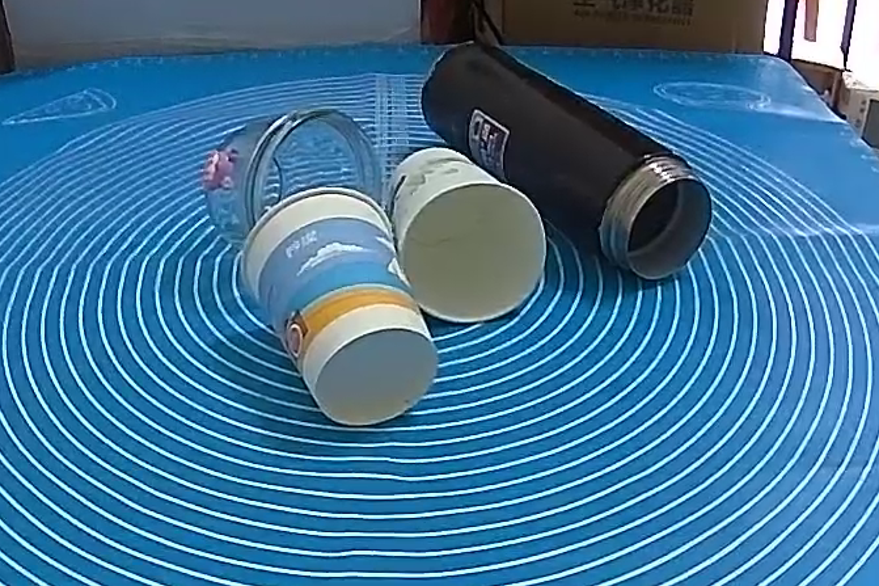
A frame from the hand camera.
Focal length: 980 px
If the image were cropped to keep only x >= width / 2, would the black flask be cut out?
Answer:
no
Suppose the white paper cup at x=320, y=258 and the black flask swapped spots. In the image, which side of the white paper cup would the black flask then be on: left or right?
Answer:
left
